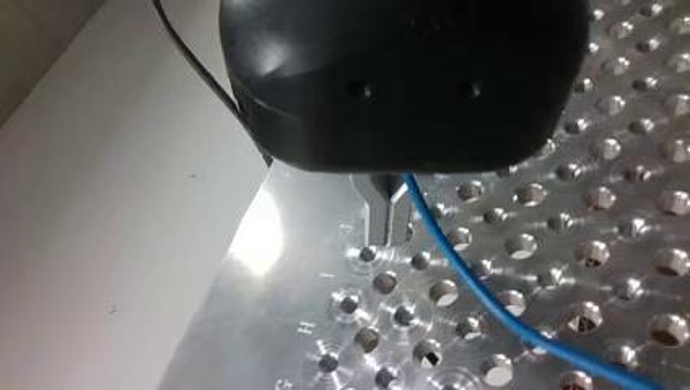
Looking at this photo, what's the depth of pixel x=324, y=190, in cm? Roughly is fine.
20 centimetres.
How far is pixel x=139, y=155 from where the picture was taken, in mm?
1489 millimetres.
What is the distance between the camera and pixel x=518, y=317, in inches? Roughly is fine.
6 inches.
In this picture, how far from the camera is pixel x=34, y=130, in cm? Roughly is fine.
184 centimetres.
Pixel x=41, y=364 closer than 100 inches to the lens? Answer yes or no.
Yes.
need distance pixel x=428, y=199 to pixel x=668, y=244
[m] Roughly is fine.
0.07 metres.
